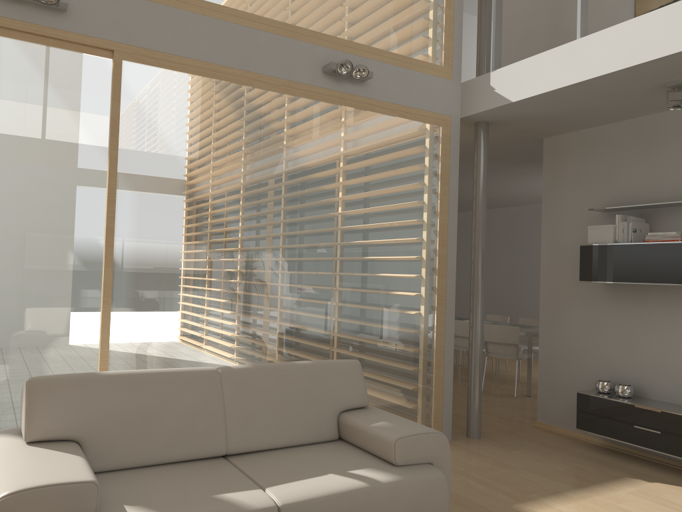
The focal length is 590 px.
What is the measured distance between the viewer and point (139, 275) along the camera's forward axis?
11.9ft

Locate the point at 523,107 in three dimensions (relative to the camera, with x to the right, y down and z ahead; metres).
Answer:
(1.43, -1.16, 4.63)

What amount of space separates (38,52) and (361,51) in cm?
221

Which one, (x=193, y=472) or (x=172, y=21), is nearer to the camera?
(x=193, y=472)

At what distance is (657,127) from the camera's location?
466 cm

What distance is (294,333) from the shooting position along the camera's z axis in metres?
4.17

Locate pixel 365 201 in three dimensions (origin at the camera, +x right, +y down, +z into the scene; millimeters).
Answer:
(185, -413, 4489)

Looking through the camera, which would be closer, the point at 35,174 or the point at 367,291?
the point at 35,174

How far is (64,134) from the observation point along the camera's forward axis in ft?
11.3

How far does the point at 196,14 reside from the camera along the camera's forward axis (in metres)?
3.82

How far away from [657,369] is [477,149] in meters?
2.26

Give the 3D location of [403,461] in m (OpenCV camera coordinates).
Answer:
(0.31, 1.00, 2.88)

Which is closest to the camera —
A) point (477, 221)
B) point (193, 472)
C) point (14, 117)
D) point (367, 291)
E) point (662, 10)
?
point (193, 472)

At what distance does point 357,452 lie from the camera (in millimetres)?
3070

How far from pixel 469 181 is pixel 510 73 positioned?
148 inches

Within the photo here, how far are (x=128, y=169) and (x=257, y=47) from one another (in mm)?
1234

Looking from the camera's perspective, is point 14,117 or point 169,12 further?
point 169,12

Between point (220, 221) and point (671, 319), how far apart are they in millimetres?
3430

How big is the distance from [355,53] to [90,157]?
2083mm

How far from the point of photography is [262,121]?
406cm

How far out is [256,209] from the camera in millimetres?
4029

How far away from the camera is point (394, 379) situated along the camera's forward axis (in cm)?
462

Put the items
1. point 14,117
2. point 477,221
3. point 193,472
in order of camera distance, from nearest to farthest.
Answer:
point 193,472
point 14,117
point 477,221
